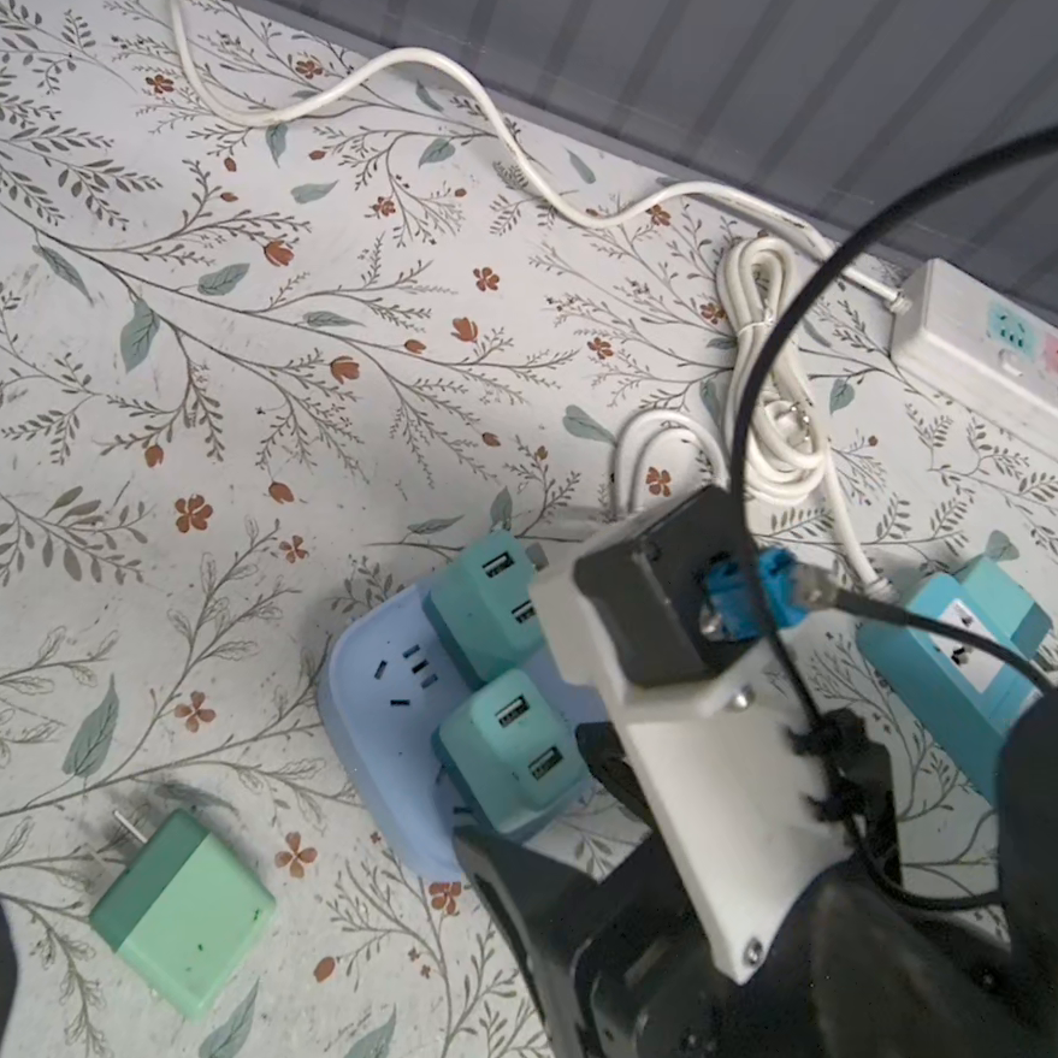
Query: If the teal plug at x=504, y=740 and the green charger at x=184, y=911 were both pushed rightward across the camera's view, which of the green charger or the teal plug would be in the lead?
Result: The teal plug
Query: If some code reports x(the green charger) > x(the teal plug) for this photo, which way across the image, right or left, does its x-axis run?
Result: Left
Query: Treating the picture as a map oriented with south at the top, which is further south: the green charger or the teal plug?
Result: The teal plug
